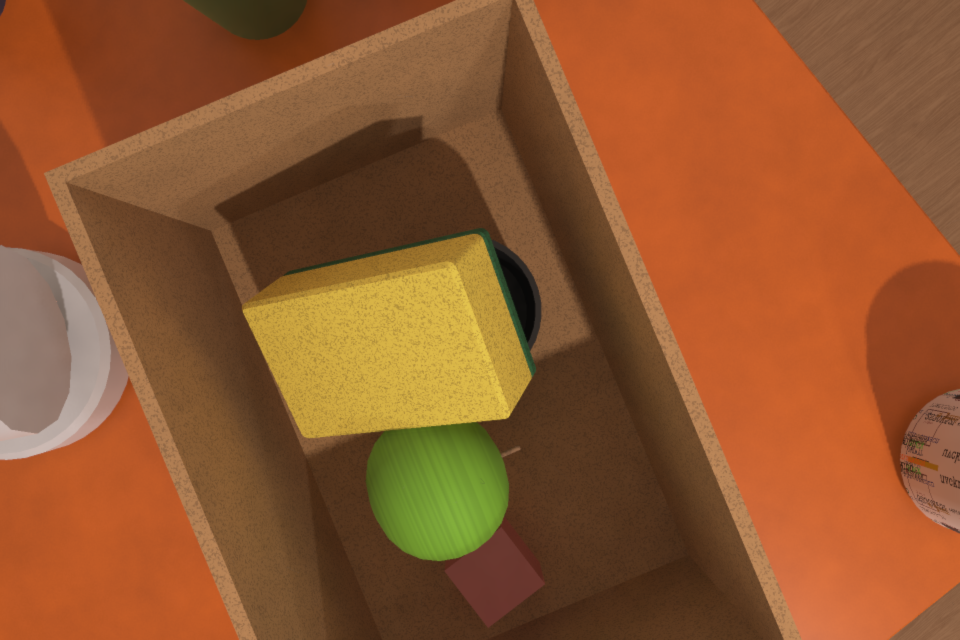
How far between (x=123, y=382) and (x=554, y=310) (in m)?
0.257

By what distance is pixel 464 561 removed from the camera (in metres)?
0.436

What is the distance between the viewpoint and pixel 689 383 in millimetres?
309

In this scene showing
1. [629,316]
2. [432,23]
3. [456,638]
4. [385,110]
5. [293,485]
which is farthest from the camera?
[456,638]

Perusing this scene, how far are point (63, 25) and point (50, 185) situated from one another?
227mm

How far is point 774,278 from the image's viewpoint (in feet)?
1.570

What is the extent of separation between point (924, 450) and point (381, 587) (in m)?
0.321

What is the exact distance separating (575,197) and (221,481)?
0.196 metres

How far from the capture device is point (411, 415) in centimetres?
35.6

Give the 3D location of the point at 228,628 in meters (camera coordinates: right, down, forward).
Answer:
(-0.150, 0.184, 0.478)

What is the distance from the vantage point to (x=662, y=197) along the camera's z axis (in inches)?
18.85

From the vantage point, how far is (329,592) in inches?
16.38

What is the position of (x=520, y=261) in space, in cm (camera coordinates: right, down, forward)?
(2.0, -2.9, 39.6)

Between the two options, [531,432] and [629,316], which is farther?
[531,432]

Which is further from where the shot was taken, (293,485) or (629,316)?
(293,485)

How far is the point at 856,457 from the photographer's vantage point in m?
0.479

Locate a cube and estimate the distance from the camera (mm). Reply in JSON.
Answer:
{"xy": [497, 574], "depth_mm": 436}

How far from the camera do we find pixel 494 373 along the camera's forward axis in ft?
1.088
